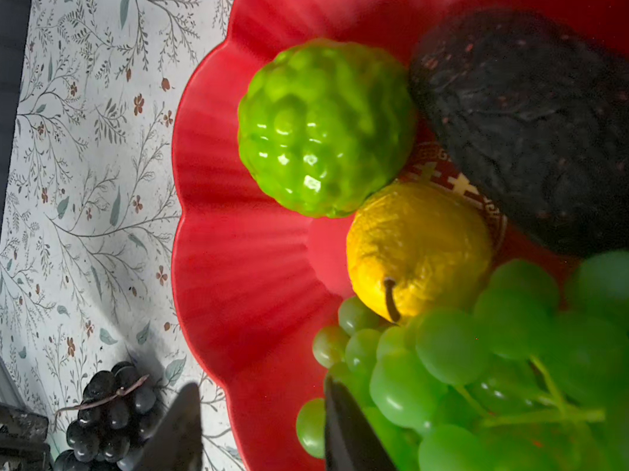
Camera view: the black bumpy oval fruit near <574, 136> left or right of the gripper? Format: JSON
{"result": "right"}
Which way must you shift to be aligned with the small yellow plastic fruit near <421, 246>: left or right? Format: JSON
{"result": "right"}
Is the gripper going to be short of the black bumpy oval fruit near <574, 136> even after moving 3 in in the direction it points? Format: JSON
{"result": false}
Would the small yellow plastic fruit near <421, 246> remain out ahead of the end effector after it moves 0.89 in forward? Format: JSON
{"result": true}
